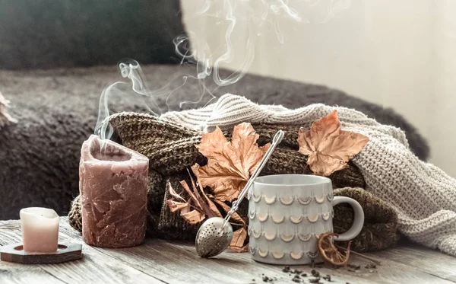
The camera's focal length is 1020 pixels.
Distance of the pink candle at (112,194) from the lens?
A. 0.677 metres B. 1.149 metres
B
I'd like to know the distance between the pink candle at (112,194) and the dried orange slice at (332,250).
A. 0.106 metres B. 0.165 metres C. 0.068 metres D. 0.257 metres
D
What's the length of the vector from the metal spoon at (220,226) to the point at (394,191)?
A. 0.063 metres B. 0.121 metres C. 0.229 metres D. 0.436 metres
C
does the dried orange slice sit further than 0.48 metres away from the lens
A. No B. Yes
B
